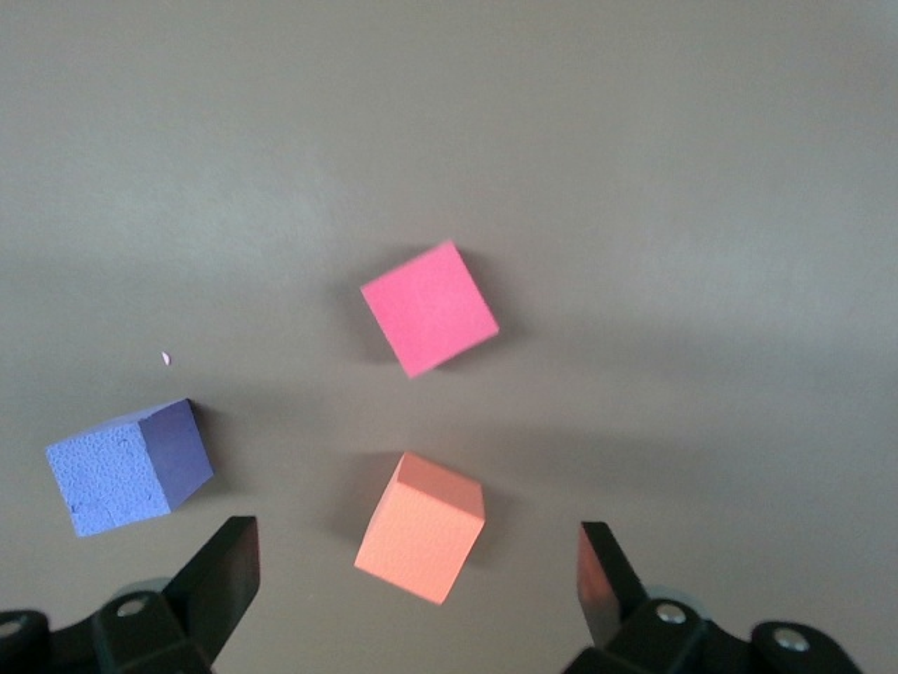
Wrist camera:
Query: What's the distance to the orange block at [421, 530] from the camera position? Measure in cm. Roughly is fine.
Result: 32 cm.
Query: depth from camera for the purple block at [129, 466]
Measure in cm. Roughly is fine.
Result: 32 cm.
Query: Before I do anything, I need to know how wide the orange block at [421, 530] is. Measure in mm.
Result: 63 mm.
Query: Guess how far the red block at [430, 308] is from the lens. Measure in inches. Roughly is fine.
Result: 12 in.
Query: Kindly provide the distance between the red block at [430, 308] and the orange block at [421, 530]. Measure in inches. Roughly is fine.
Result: 5 in.
